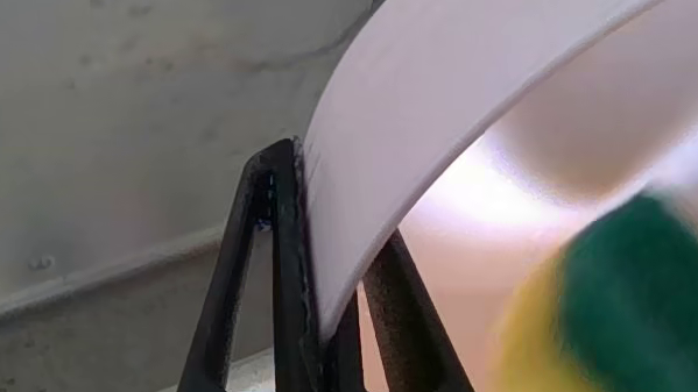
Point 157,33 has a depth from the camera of 450 millimetres.
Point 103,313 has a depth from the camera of 377 millimetres.
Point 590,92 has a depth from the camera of 163 millimetres.
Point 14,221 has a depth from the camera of 409 millimetres.
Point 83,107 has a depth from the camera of 429 millimetres.
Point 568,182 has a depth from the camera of 174 millimetres.
